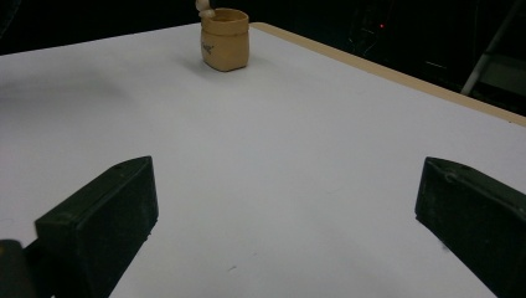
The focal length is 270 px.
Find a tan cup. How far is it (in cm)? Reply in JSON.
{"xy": [225, 27], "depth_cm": 38.8}
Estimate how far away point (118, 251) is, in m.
0.069
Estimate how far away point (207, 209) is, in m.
0.224
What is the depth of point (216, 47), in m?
0.407
